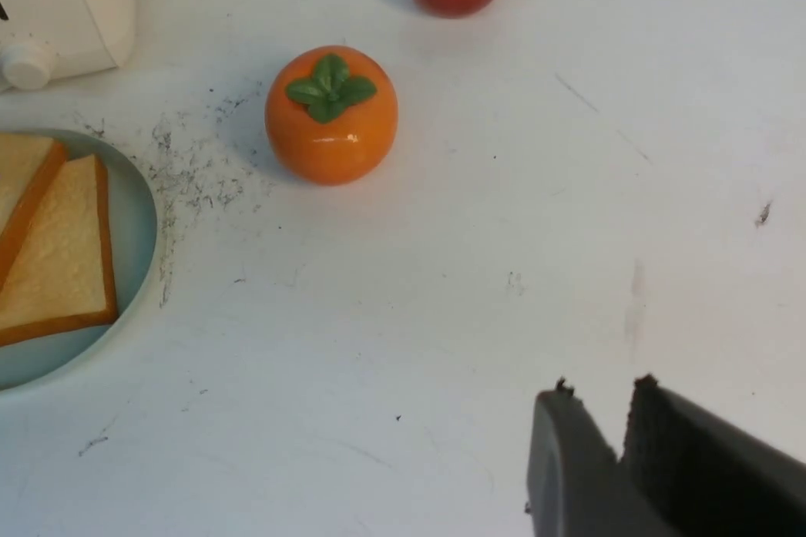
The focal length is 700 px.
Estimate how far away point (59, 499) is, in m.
0.366
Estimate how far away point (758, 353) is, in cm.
37.3
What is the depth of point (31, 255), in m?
0.419
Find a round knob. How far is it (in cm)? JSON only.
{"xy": [26, 62], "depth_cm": 44.9}
